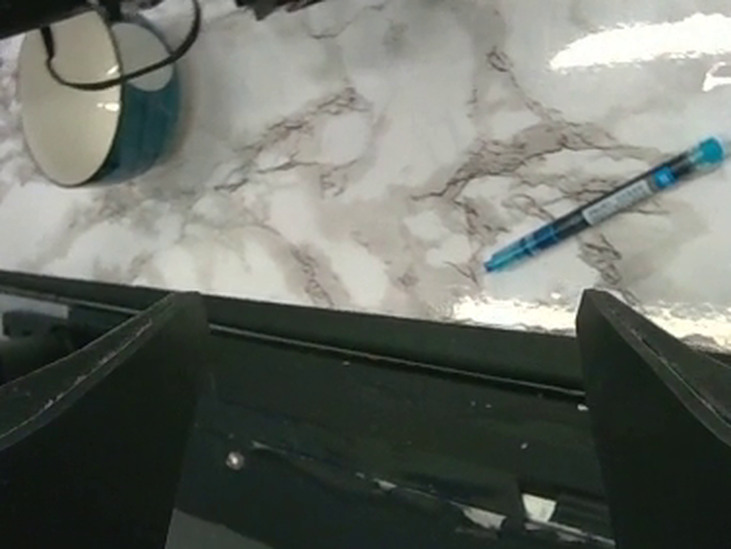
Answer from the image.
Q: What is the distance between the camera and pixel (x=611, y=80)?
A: 30.4 cm
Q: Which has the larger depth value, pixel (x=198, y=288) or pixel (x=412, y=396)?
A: Pixel (x=198, y=288)
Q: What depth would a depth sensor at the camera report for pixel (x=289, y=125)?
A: 42.5 cm
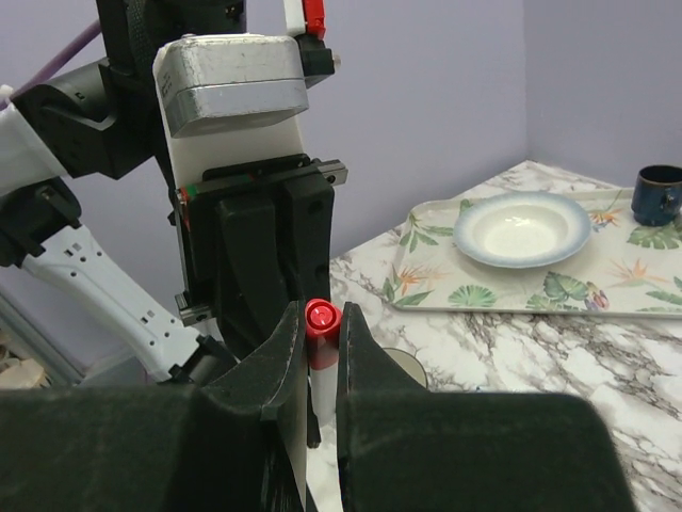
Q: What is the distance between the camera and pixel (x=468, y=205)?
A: 77.7 cm
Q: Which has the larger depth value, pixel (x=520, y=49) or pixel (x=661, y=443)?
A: Pixel (x=520, y=49)
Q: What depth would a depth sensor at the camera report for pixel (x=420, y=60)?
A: 76.2 cm
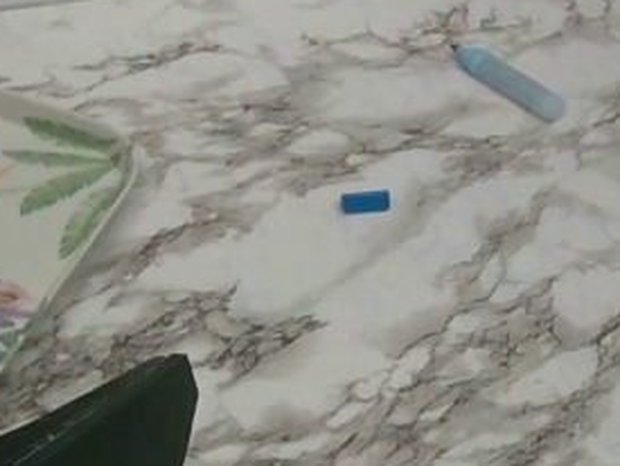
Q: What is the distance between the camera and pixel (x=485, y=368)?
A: 50.3 cm
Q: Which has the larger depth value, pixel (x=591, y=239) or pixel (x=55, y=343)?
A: Pixel (x=591, y=239)
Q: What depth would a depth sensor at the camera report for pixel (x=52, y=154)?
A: 58.3 cm
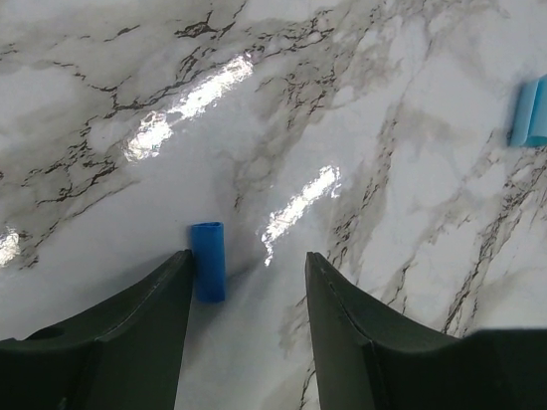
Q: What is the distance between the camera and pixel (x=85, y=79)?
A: 13.3 cm
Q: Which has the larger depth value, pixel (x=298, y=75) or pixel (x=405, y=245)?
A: Pixel (x=405, y=245)
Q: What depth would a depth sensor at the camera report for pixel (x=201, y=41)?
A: 15.0 cm
